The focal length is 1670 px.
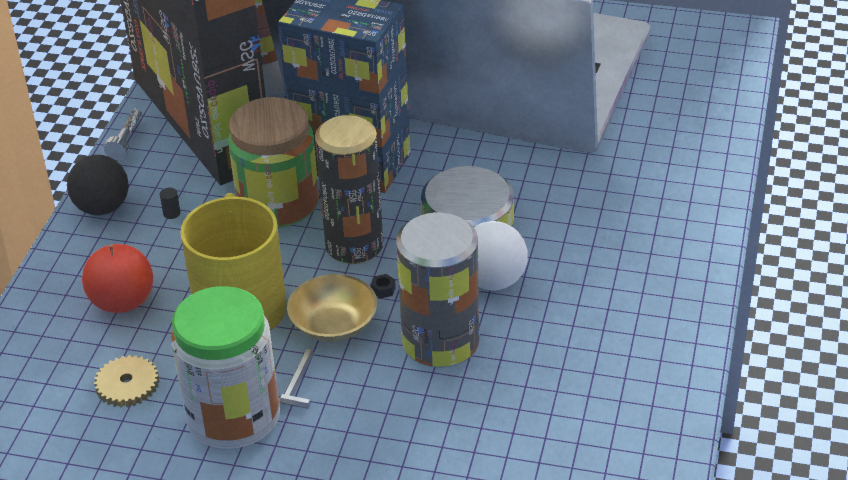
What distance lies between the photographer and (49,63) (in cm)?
305.9

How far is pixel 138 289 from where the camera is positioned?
56.57 inches

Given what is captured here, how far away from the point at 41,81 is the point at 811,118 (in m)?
1.370

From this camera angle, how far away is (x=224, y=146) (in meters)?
1.566

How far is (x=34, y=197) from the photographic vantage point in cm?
217.8

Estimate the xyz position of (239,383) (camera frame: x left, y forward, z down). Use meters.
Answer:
(0.143, 1.289, 0.111)

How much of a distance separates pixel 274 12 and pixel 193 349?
1.467 feet

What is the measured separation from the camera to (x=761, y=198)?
6.713 ft

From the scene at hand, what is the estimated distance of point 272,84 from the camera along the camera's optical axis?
5.544 ft

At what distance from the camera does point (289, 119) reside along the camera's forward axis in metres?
1.501

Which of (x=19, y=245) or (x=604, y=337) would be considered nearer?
(x=604, y=337)

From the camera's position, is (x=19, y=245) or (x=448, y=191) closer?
(x=448, y=191)

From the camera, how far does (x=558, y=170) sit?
1593 millimetres

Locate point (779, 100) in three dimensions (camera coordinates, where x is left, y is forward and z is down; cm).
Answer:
(-62.0, 290.4, -24.3)

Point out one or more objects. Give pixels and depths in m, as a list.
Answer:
- box (350, 70): 1.493 m
- laptop (513, 66): 1.544 m

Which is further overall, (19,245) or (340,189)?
(19,245)

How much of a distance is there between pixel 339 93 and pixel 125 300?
0.271 m

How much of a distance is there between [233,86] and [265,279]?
0.220 m
